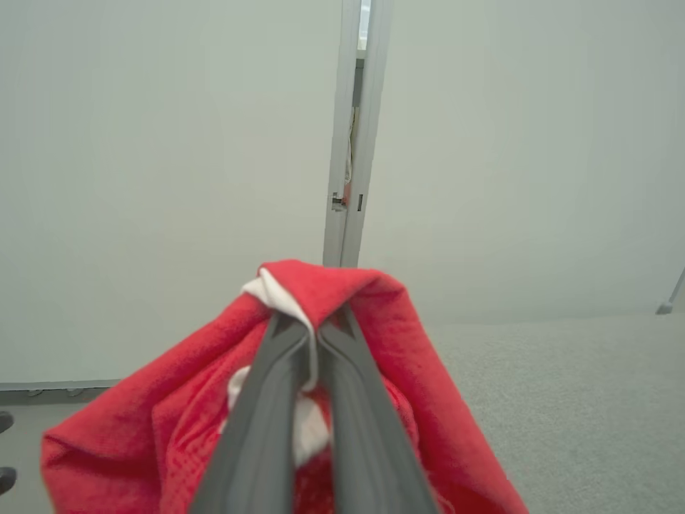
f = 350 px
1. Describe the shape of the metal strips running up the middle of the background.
They are long, straight and narrow.
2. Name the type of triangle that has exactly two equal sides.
An isosceles triangle.
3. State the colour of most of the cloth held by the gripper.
Most of the cloth is red.
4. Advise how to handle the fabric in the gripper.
Keep a firm grip on the pinched fold and move slowly so the loose fabric doesn't slip or snag.
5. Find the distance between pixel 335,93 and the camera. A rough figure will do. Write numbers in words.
twenty-five inches
